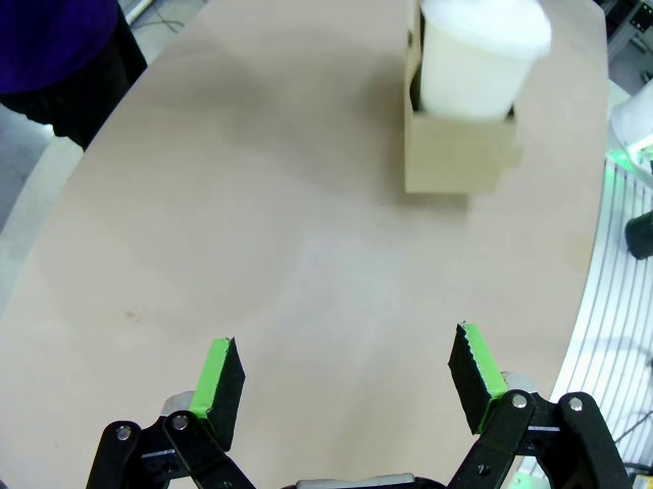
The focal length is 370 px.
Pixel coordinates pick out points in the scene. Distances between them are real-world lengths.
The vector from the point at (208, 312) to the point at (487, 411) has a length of 30 cm.
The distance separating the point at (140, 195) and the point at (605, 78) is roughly 72 cm.
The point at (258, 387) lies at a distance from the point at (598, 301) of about 56 cm.
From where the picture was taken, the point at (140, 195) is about 37 cm away.
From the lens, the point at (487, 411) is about 10 cm away.
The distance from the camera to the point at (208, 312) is 34 cm.
